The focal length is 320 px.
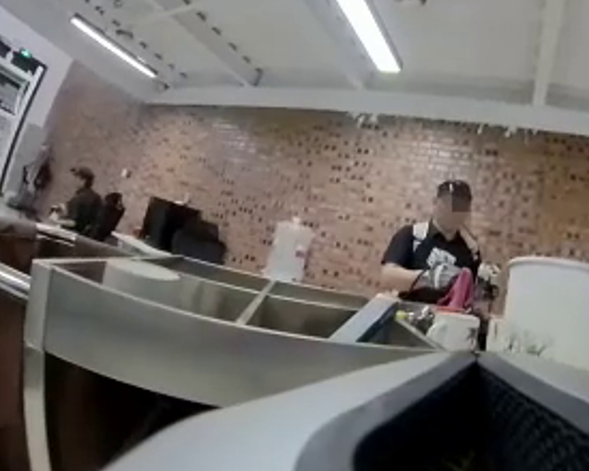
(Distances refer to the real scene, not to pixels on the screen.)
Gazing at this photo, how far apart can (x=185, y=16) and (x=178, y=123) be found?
1.446 metres

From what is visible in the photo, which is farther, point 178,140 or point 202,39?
point 178,140

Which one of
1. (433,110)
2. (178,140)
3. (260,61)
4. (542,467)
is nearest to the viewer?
(542,467)

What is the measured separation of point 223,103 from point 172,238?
1.504m

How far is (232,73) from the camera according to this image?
3.222 metres

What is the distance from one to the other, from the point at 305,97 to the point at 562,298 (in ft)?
10.418

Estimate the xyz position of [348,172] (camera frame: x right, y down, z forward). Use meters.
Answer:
(0.414, -0.514, 2.638)

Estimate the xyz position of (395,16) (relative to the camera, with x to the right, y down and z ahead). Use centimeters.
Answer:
(55.3, -148.5, 184.1)

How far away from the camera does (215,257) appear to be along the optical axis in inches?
120.51

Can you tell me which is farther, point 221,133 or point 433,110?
point 221,133

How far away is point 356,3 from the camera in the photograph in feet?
4.753

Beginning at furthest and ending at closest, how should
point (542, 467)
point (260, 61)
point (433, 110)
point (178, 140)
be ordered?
point (178, 140) → point (260, 61) → point (433, 110) → point (542, 467)

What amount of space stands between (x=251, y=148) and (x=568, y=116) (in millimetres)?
2827

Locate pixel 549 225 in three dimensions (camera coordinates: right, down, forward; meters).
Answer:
(1.692, -0.026, 1.731)

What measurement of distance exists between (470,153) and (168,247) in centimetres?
267.8

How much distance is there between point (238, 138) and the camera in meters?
3.327

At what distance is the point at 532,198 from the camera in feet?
5.967

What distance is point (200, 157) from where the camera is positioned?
357.6 centimetres

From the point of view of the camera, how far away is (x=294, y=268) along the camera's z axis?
100.35 inches

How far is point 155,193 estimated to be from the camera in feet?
12.733

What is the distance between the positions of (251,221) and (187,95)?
1.975m

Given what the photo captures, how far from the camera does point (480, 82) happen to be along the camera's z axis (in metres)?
2.113
